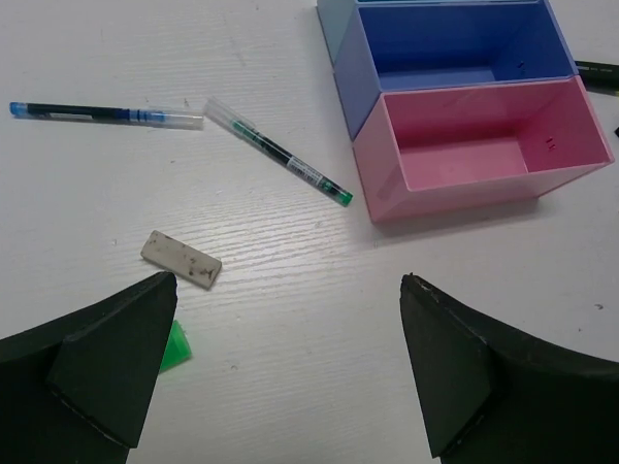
From the surface at <474, 150>, how far is the surface at <371, 344>, in centimetres? Just the number. 19.7
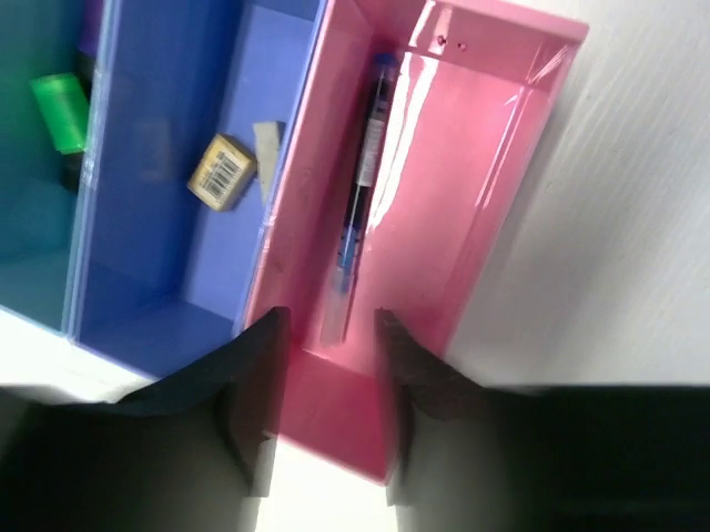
From the surface at <513, 225>, how far is the surface at <47, 246>, in centimetres? Just the number. 25.3
